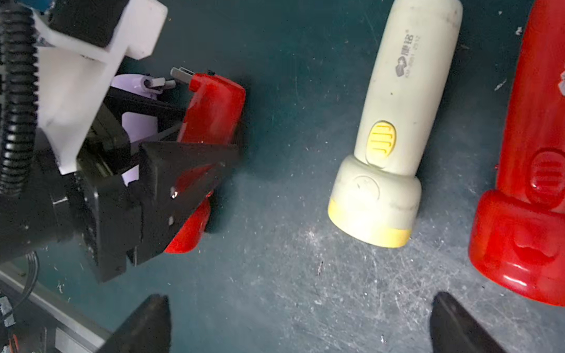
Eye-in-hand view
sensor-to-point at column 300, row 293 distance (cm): 25.7
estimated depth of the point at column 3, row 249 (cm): 17.9
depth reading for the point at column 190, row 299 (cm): 31.7
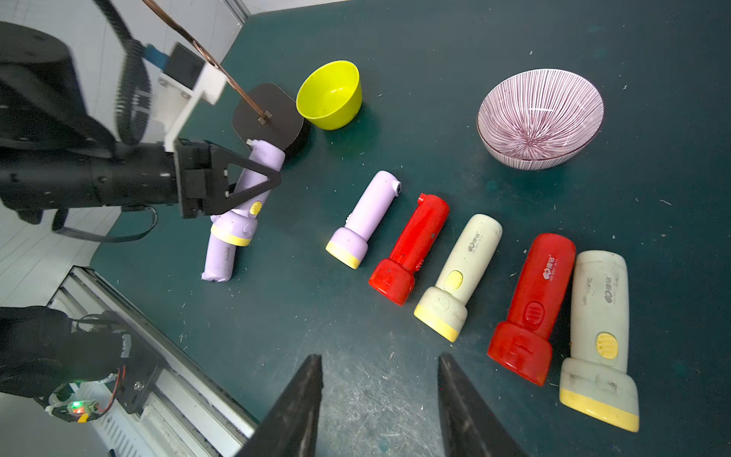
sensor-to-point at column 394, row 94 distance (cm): 42.1
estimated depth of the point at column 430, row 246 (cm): 28.7
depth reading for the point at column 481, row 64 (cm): 38.3
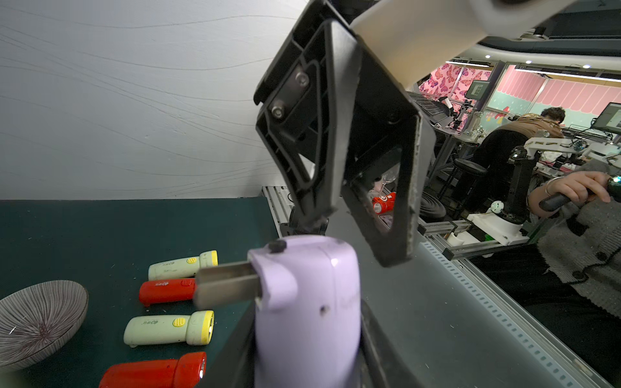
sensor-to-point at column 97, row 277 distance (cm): 41.1
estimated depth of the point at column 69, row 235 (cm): 47.1
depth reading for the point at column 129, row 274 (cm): 43.1
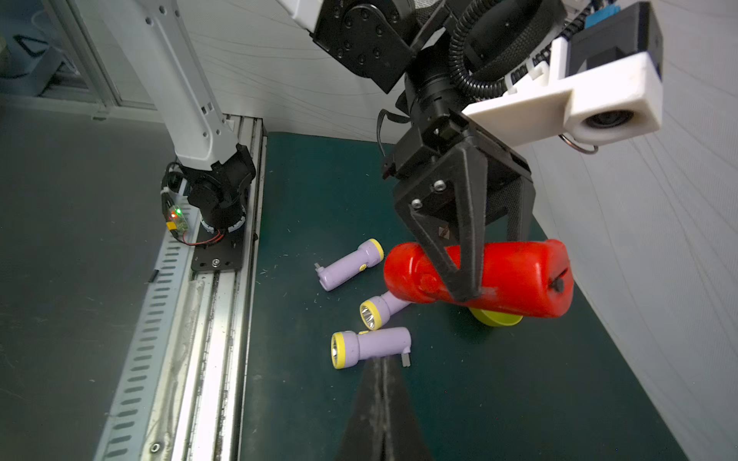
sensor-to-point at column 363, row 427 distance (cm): 6.7
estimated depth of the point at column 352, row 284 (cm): 47.9
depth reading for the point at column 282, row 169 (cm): 59.9
